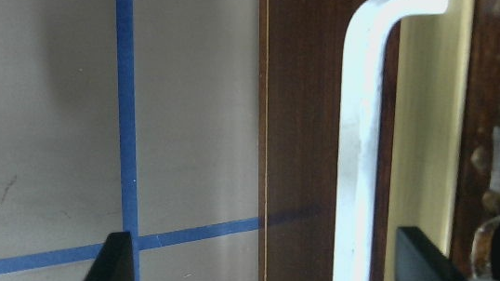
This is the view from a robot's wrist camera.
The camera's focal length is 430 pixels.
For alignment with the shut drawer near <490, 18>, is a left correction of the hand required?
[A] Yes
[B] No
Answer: [B] No
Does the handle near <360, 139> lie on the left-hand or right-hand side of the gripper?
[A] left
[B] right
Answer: [B] right
